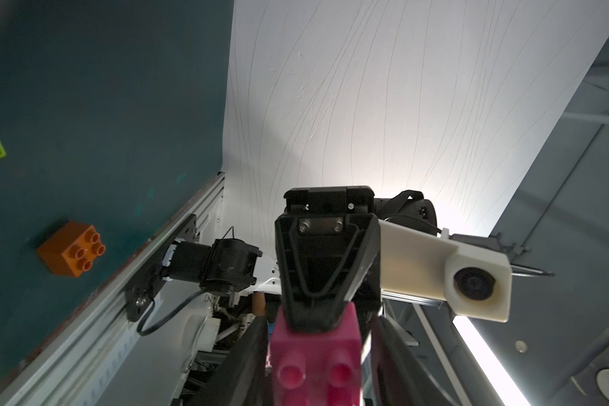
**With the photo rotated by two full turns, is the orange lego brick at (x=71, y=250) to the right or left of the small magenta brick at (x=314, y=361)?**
Left

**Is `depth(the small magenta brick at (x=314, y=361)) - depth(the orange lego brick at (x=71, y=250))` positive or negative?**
Negative

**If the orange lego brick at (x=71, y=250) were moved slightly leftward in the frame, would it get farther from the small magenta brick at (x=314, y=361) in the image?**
Yes

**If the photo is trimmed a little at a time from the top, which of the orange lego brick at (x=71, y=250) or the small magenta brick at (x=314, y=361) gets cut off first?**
The orange lego brick

